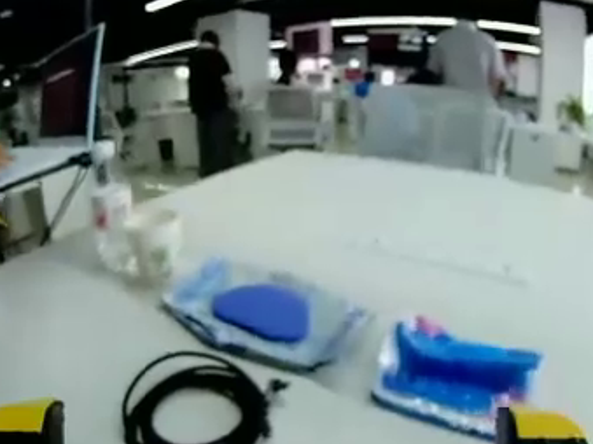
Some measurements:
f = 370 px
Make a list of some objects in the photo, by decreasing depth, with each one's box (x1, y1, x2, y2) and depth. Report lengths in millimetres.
- green potted plant: [558, 94, 586, 129]; 2380 mm
- computer monitor: [38, 24, 105, 149]; 642 mm
- clear plastic bottle: [91, 140, 133, 274]; 450 mm
- blue plastic package: [163, 257, 371, 371]; 345 mm
- blue plastic package: [373, 318, 542, 439]; 268 mm

